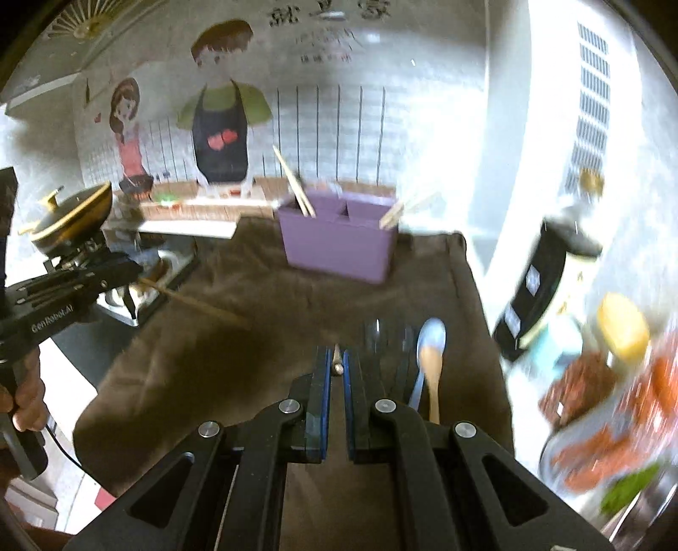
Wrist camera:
**Question:** How far away does the spot at <518, 338> sit from the point where this was shot (millimetres)? No need to be exact. Spell it out.
**Answer:** two hundred seventy millimetres

**Question:** How long would a straight line from the spot at <392, 212> to the spot at <141, 421> be (millimetres)? No need to be exact. Spell it out.
**Answer:** four hundred fifty-one millimetres

**Question:** Say the depth of the spot at <141, 421>. Report lengths in millimetres. No need to be exact. Spell it out.
**Answer:** two hundred twelve millimetres

**Question:** How far are the spot at <518, 338> and the spot at <432, 250> from each other (millimetres)? No need to be exact. Spell it out.
**Answer:** two hundred fifty-six millimetres

**Question:** What's the depth to the spot at <432, 250> (millimetres)? No need to be exact. Spell it out.
**Answer:** four hundred eighty millimetres

